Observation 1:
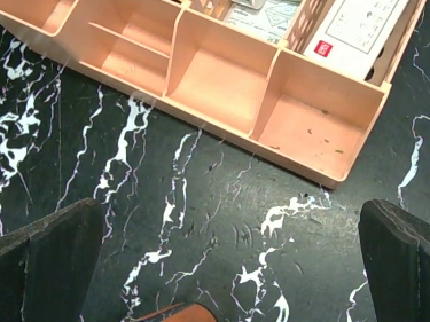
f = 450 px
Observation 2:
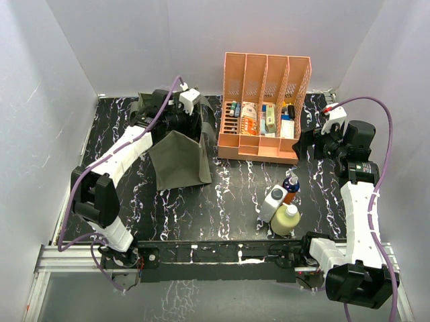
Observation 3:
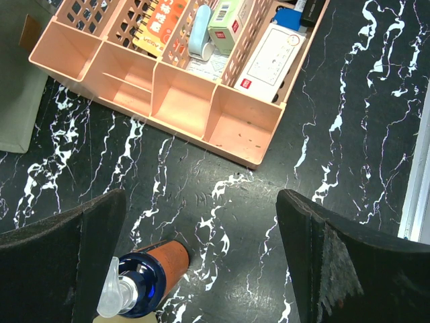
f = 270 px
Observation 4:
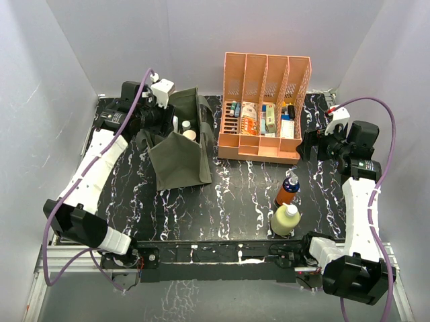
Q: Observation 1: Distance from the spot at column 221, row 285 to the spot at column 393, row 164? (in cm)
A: 18.0 cm
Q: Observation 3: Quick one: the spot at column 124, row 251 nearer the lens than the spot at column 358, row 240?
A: no
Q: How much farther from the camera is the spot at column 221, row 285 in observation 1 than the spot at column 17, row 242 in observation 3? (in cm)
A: 30.7 cm
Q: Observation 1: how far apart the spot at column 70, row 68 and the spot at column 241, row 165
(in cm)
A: 19.0 cm
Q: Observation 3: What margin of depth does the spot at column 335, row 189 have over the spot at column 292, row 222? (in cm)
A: 23.9 cm
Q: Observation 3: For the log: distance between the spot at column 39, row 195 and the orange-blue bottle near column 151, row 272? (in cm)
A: 27.0 cm
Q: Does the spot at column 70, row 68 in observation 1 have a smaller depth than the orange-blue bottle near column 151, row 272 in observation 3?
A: no
